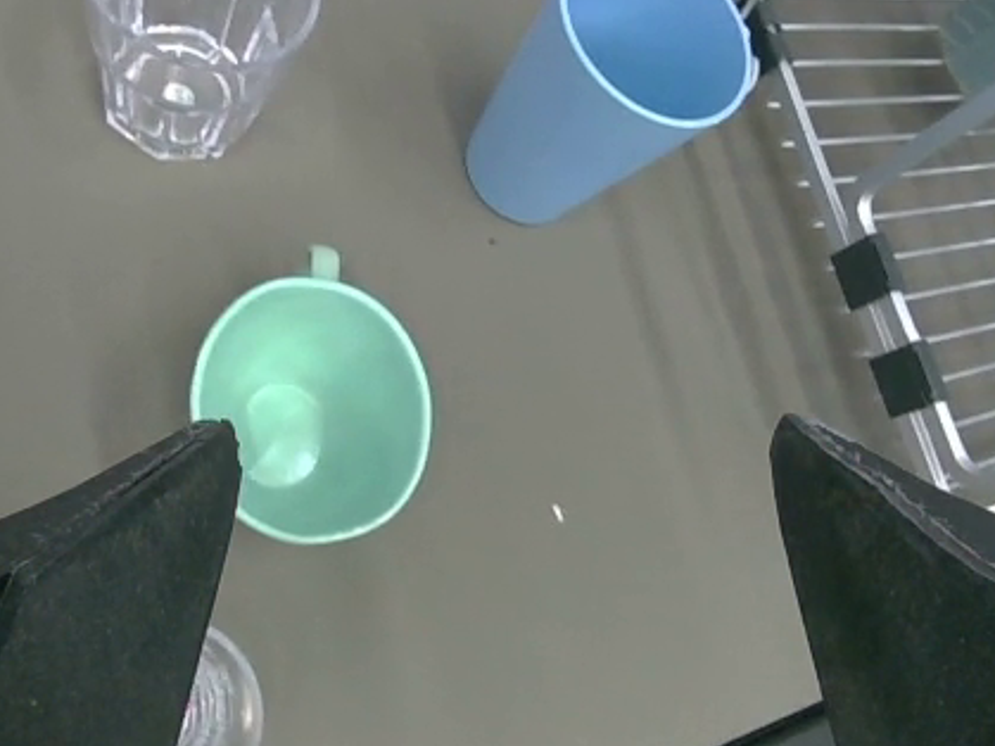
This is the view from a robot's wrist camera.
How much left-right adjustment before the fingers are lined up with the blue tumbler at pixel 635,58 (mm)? Right: 59 millimeters
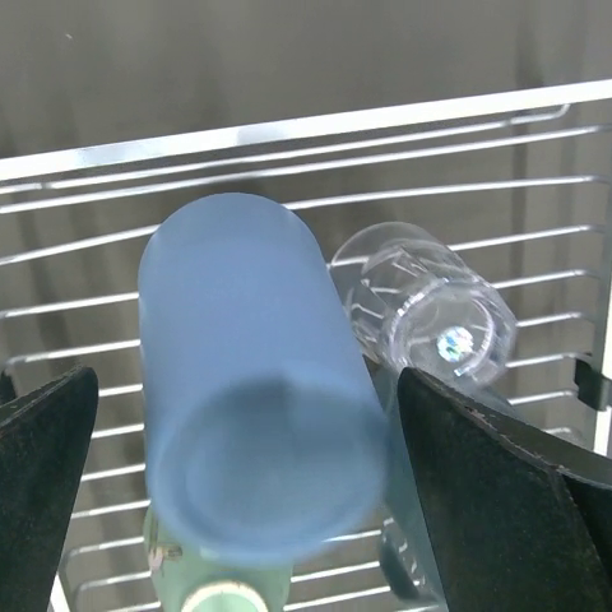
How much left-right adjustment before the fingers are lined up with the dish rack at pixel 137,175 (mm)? Left: 59 millimeters
